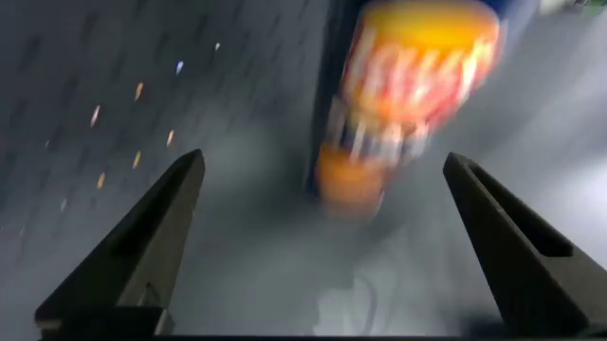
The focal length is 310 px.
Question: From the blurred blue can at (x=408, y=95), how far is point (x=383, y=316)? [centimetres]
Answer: About 16.9 centimetres

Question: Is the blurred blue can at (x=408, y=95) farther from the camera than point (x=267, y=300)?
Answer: No

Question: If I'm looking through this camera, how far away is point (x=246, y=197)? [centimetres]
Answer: About 25.0 centimetres

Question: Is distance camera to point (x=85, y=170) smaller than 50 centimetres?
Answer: Yes

